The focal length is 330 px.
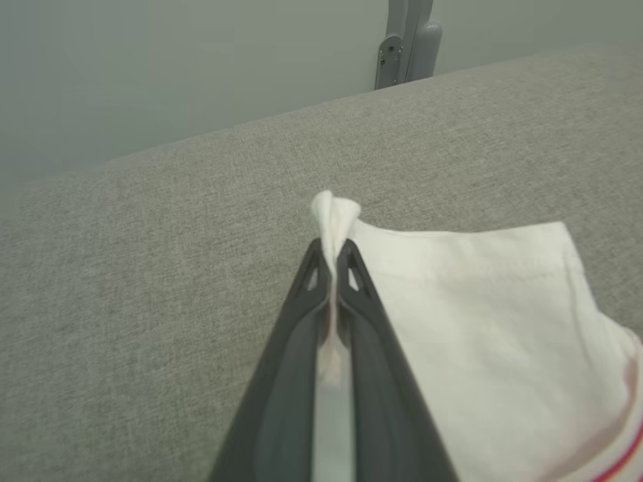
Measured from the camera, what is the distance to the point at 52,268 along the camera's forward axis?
14.6 cm

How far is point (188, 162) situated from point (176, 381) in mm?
120

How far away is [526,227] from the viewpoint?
0.146 m

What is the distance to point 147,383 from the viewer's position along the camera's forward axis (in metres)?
0.118

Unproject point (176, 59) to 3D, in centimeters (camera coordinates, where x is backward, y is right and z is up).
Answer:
(-38.8, -17.9, 22.4)

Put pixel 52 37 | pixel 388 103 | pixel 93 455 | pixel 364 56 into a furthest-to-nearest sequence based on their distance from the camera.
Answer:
pixel 364 56 > pixel 52 37 > pixel 388 103 > pixel 93 455

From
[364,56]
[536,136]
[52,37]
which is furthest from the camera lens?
[364,56]

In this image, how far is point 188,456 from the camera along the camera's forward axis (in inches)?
4.17

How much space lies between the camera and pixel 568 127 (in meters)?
0.179

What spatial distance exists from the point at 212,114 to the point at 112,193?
33.4cm

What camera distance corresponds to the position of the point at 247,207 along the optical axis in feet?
0.518

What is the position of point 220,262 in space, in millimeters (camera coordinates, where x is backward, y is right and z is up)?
(-142, -44, -9)

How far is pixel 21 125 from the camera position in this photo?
0.389 metres

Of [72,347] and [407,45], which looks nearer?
[72,347]

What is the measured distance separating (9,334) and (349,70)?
48.8 centimetres

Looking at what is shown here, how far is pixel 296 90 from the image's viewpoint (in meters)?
0.478

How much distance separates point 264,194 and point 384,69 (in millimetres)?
430

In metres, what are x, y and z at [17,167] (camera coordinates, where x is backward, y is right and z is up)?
(-0.429, -0.422, 0.102)

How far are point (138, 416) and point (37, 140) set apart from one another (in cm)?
47.3

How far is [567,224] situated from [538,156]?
0.044m

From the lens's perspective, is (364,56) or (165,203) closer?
(165,203)

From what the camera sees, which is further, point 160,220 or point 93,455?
point 160,220

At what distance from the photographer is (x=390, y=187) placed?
16.0cm
